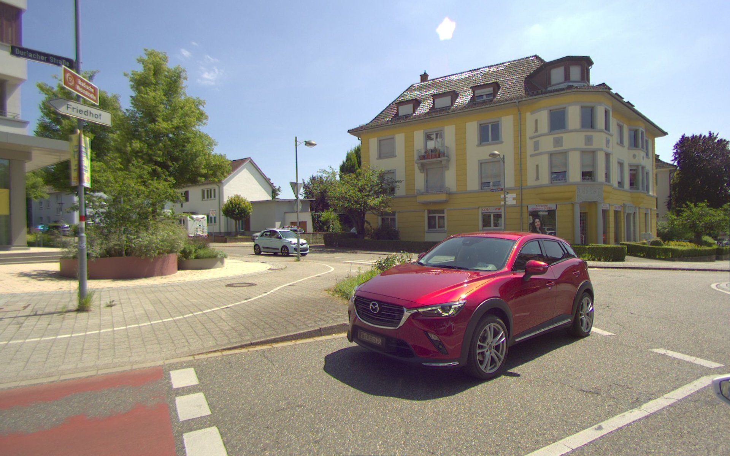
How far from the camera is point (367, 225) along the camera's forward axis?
35.1 metres

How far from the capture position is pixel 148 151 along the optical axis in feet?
76.9

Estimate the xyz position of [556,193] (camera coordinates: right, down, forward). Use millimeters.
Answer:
(13419, -2572, 26652)

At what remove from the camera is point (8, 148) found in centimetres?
1511

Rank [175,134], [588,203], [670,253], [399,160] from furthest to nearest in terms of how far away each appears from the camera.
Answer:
[399,160]
[588,203]
[175,134]
[670,253]

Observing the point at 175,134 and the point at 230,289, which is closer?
the point at 230,289

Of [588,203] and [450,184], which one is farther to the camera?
[450,184]

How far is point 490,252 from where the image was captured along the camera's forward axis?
598 centimetres

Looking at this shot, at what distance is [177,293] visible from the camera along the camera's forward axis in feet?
25.7

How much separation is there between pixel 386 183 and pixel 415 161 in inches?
146

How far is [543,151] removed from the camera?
26864 mm

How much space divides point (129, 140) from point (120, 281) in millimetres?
17337

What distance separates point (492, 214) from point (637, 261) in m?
16.4

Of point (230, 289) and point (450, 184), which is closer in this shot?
point (230, 289)

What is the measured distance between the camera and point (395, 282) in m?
4.40

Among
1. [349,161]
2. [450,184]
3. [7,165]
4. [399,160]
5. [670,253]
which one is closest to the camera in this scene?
[7,165]

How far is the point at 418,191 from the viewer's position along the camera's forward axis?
3135cm

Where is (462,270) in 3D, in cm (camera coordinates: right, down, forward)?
(113, 46, 448)

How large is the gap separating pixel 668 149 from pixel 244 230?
53844 millimetres

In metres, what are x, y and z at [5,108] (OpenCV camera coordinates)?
(-15.27, -4.95, 15.75)

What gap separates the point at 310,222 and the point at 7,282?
33114mm

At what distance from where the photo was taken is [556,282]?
4.98m

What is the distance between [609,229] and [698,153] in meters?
26.9
